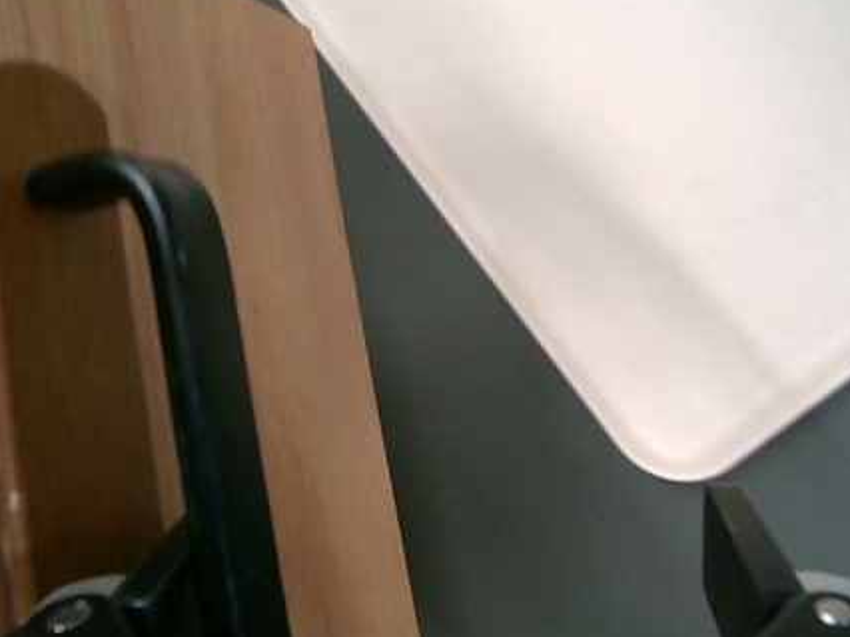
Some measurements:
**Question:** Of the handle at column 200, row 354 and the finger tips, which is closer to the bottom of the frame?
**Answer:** The finger tips.

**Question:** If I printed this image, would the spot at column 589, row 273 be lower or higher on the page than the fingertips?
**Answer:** Higher.

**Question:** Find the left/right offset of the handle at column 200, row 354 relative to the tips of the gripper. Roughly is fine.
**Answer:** Left 4 centimetres.

